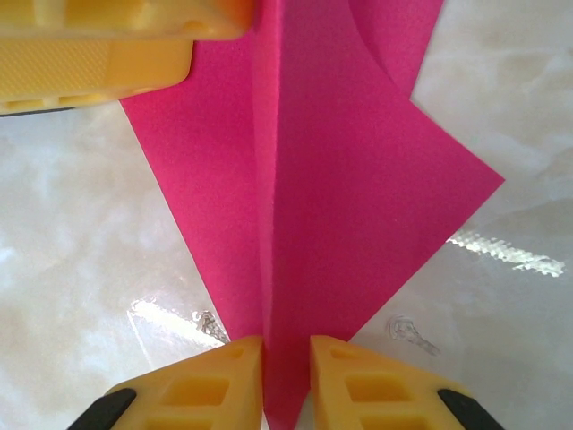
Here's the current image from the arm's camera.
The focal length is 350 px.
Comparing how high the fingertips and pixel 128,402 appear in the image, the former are higher.
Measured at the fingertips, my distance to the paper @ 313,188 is 44 millimetres.
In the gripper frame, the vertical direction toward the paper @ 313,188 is up.
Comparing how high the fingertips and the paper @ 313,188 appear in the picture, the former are lower.
